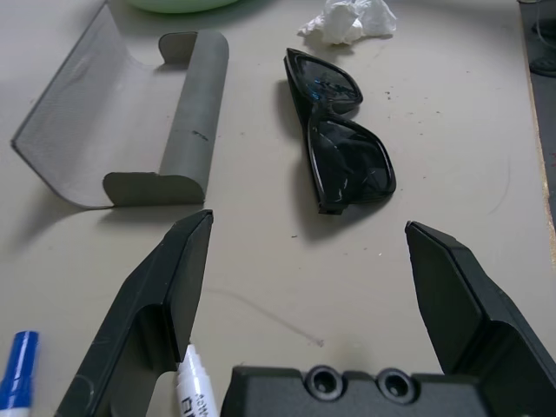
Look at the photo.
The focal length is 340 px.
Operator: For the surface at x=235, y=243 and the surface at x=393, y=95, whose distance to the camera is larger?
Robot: The surface at x=393, y=95
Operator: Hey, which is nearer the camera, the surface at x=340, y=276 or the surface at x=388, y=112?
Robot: The surface at x=340, y=276
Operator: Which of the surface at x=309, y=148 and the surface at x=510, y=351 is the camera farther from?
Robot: The surface at x=309, y=148
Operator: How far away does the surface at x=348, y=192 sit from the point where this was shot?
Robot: 0.197m
